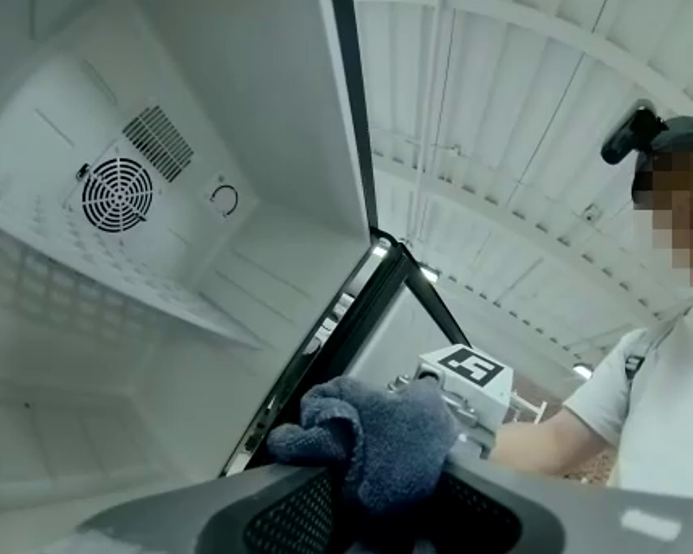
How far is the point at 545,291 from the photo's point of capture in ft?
7.132

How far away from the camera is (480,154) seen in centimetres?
177.1

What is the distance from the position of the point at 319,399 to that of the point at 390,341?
27.7 centimetres

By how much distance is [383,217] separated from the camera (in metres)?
3.215

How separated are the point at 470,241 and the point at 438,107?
1.401m

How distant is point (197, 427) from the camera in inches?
10.41

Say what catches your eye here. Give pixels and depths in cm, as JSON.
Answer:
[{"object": "bunched cloth", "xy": [373, 443], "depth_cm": 7.8}]

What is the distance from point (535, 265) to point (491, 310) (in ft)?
3.702

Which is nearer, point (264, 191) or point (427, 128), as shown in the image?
point (264, 191)

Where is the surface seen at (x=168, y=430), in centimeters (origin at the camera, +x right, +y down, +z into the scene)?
(-26.3, 20.3, 26.7)

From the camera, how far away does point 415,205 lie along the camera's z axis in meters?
2.610

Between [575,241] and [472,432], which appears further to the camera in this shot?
[575,241]

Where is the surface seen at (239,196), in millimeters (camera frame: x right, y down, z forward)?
(-165, -130, 376)

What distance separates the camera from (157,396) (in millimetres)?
294

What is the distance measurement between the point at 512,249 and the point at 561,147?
1.125m

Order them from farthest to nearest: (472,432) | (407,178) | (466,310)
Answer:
(466,310) → (407,178) → (472,432)

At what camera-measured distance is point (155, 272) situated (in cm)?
30.2

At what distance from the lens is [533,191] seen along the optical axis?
1.637 meters
